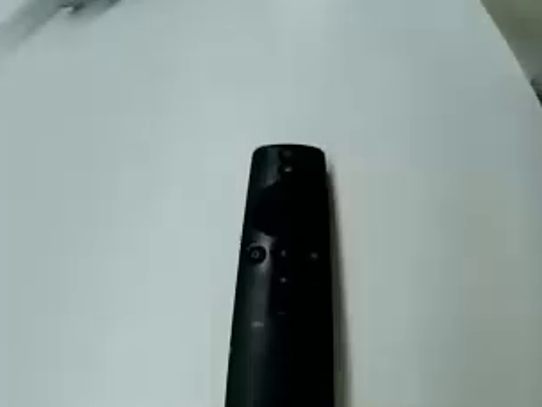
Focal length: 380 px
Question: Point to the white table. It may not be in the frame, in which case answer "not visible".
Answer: (50, 218)

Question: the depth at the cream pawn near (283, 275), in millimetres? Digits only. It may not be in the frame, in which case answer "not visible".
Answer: not visible

